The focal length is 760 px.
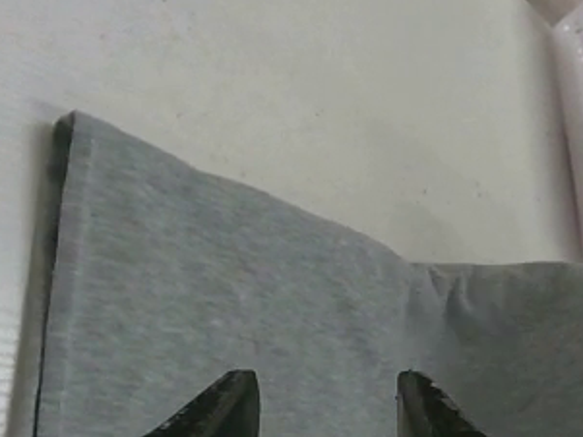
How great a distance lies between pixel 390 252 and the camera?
40.5 cm

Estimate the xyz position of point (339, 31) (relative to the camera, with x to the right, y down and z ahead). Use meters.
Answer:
(0.030, -0.110, 0.461)

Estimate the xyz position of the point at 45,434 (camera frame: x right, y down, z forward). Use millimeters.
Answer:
(-82, 72, 252)

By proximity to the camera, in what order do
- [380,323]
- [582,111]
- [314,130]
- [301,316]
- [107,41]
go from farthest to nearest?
[582,111], [314,130], [380,323], [301,316], [107,41]

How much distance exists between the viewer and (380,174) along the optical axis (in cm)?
45.1

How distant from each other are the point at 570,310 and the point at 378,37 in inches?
8.72

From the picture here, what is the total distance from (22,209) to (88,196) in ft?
0.076

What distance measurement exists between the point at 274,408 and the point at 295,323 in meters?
0.044

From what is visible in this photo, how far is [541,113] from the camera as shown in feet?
2.215

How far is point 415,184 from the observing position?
47.7 cm

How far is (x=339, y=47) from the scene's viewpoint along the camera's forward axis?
45.6cm

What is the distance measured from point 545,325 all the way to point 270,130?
0.170 meters

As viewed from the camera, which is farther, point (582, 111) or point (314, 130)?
point (582, 111)

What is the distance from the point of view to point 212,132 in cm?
35.5

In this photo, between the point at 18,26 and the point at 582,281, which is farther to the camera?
the point at 582,281

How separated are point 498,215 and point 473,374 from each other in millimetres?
197

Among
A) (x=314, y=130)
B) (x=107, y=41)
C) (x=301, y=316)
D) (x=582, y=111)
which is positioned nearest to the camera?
(x=107, y=41)

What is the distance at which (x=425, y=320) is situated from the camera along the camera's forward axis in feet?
1.316

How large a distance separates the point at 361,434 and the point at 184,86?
18.2 centimetres

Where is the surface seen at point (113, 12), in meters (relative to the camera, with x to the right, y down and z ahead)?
(-0.074, -0.085, 0.333)

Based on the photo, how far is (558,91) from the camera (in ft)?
2.375

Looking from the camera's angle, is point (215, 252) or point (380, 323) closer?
point (215, 252)

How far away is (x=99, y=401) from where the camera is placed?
0.271 m
